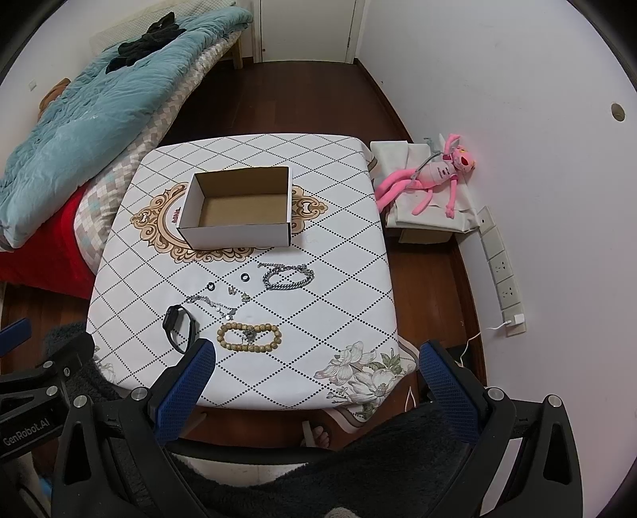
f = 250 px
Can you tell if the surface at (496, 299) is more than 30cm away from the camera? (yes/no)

Yes

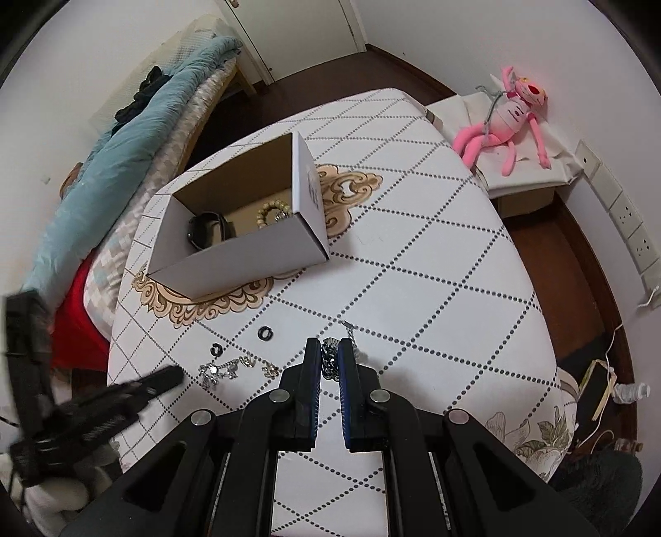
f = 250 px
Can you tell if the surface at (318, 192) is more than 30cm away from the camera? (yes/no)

No

